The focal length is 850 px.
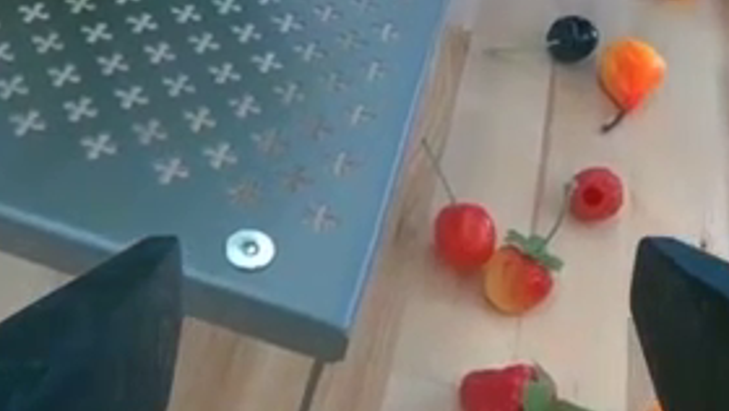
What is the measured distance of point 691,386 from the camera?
0.095m

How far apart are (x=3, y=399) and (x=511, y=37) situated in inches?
15.93

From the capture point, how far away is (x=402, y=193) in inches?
14.18

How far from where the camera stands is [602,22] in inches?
18.31

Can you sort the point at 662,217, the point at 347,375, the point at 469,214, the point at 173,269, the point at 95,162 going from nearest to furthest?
1. the point at 173,269
2. the point at 95,162
3. the point at 347,375
4. the point at 469,214
5. the point at 662,217

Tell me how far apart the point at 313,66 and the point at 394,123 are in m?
0.023

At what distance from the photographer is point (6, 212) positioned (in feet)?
0.474

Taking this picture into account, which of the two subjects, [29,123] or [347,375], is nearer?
[29,123]

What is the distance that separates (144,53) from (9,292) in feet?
0.513

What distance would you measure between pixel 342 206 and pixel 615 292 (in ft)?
0.726

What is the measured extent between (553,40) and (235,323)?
1.081 feet

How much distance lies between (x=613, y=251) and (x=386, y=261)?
0.101 metres

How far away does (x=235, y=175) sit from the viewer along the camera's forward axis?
0.520 feet

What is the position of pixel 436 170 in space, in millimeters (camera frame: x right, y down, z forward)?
(31, -16, 371)

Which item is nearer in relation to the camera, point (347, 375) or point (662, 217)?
point (347, 375)

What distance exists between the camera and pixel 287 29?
18.6 cm

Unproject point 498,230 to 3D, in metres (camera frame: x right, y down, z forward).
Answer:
(0.056, 0.010, 0.358)

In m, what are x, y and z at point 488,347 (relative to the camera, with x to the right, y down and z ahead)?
(0.046, 0.052, 0.321)

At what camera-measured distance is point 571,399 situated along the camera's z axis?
313 mm

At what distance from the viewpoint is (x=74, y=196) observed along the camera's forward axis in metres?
0.149

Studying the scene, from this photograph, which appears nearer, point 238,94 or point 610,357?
point 238,94

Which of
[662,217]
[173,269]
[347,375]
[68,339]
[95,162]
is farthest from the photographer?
[662,217]

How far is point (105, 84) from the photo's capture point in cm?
16.7
